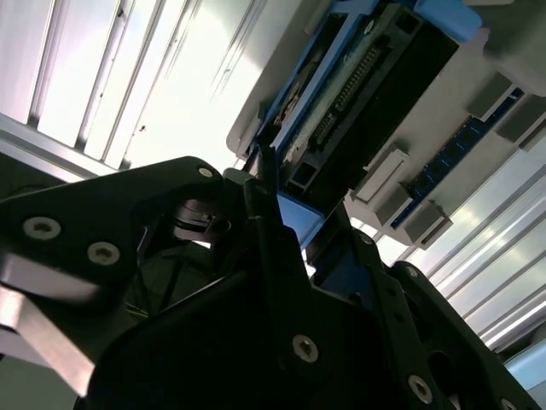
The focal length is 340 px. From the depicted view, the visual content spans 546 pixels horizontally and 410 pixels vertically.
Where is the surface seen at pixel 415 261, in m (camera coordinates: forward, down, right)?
(0.350, 0.060, 0.149)

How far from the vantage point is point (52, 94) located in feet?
0.88

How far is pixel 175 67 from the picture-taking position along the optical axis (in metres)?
0.26

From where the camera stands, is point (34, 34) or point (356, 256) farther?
point (34, 34)

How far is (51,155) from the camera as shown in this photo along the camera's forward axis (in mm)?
294

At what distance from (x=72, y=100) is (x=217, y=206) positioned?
231 mm

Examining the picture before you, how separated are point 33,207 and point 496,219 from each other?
0.37 metres

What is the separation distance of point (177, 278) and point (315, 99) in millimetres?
1294

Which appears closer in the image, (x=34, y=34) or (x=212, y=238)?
(x=212, y=238)

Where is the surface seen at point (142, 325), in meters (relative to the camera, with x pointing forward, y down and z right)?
(0.063, 0.023, -0.024)

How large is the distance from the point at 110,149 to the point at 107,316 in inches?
10.22

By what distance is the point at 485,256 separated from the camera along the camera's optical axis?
0.34 m

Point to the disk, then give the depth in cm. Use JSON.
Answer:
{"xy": [367, 94], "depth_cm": 10.6}

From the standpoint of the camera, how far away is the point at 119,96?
10.58 inches

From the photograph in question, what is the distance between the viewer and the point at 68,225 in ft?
0.22

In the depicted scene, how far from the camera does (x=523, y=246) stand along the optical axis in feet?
1.10

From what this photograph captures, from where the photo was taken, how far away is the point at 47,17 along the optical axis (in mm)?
240

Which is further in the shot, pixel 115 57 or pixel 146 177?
pixel 115 57
